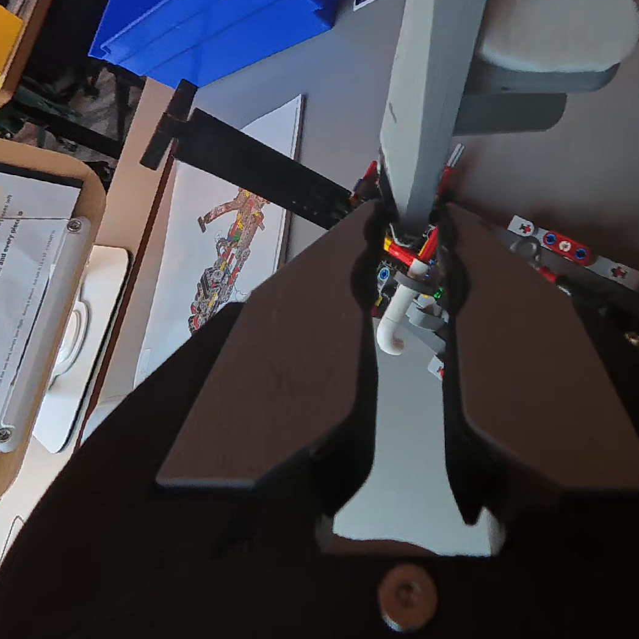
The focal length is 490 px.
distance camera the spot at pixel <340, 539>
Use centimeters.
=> 28.5cm
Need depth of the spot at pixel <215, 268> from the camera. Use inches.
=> 17.7in
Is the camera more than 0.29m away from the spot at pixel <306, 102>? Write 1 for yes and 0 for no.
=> 1
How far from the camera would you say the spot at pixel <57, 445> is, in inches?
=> 23.6in
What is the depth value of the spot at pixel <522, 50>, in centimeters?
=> 10.5cm
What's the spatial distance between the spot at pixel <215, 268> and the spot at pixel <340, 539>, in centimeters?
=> 25.2cm
